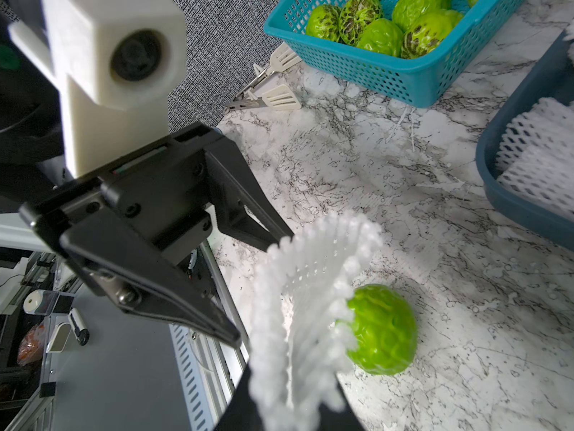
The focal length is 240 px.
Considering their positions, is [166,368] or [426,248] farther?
[166,368]

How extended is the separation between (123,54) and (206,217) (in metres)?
0.102

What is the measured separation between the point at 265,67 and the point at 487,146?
484 mm

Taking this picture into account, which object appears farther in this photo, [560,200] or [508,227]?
[508,227]

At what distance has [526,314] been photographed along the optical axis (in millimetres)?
211

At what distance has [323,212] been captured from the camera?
36.3 centimetres

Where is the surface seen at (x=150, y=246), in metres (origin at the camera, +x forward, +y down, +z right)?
(0.108, 0.013, -0.060)

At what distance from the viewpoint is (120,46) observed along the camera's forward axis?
66 mm

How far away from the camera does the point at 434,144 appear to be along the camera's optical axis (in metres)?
0.307

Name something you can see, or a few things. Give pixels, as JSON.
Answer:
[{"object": "foam net", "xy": [301, 298]}]

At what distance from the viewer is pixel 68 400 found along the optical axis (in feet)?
1.760

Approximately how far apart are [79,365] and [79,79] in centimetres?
73.9

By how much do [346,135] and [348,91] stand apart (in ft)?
0.300

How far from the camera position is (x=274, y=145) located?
48.0 cm

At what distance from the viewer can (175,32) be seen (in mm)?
74

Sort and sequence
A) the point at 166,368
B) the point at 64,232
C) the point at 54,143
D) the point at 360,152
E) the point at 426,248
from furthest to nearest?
the point at 166,368 → the point at 360,152 → the point at 426,248 → the point at 54,143 → the point at 64,232

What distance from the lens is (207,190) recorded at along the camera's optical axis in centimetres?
15.5

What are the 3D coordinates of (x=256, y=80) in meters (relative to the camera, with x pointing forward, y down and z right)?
(0.562, -0.297, -0.072)
